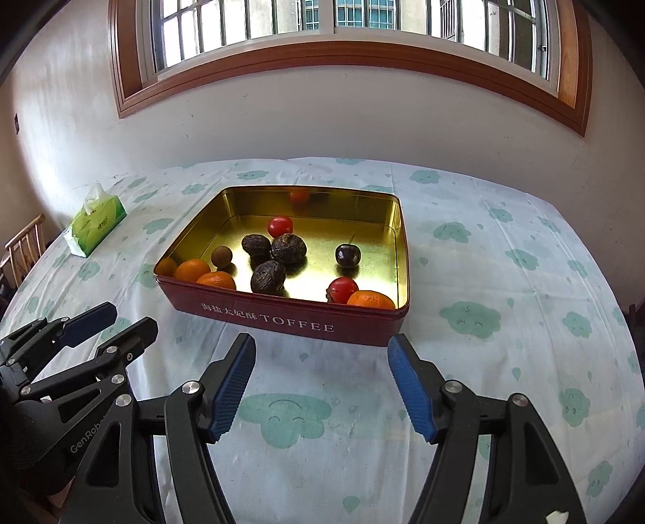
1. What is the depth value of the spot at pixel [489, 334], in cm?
Around 20.0 cm
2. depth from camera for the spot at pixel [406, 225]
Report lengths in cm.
Around 32.4 cm
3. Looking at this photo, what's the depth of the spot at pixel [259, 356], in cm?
Around 19.9 cm
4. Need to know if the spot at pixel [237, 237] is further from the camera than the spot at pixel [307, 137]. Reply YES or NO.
NO
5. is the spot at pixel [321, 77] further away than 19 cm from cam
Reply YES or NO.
YES
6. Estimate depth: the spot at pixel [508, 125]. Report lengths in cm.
Around 41.4 cm
